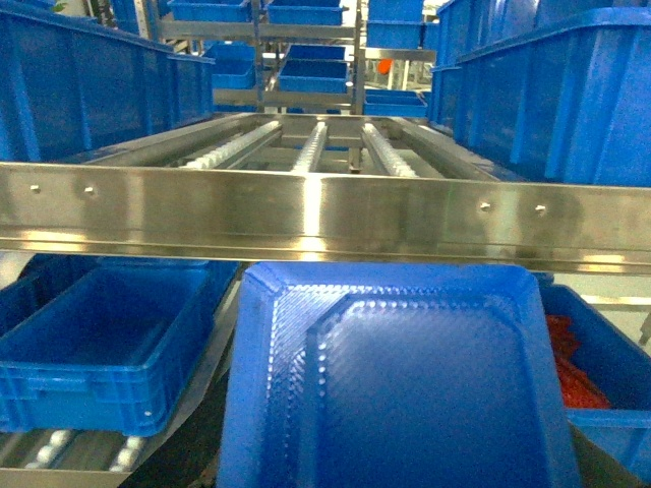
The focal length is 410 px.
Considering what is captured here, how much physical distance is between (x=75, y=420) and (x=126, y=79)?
614 millimetres

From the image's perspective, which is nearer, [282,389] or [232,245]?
[282,389]

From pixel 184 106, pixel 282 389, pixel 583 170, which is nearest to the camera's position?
pixel 282 389

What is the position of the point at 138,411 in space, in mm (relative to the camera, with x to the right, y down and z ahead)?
(-353, 284, 739)

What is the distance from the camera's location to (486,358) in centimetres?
6.6

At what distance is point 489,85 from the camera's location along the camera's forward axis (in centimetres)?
61.4

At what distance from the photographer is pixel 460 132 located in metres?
0.78

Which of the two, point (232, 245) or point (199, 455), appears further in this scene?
point (232, 245)

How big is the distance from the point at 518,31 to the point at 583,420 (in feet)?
2.37

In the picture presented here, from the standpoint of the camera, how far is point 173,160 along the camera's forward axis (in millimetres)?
690

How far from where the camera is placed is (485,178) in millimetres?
456

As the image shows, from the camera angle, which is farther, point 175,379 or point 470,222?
point 175,379

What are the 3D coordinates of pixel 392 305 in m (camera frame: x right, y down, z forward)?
(0.010, 0.009, 0.075)

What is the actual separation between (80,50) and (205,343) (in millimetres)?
708

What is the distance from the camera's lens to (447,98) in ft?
3.45

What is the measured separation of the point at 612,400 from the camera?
0.88m

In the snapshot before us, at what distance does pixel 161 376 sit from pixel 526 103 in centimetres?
73.6

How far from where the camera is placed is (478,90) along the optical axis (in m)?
0.66

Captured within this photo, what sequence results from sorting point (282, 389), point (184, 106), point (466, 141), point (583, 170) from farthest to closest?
point (184, 106), point (466, 141), point (583, 170), point (282, 389)

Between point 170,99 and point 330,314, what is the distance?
2.843 ft

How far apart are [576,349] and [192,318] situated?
91.7cm

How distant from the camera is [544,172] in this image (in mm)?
448

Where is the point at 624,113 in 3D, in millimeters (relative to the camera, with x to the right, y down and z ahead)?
(278, -136, 392)
